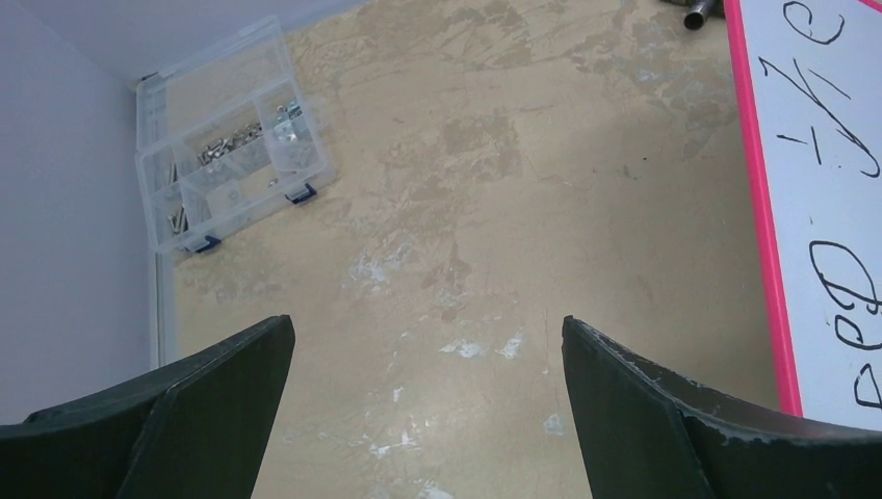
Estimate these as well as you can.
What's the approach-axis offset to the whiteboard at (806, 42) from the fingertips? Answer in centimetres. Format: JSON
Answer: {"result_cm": 18.6}
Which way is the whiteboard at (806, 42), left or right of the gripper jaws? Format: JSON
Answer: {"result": "right"}
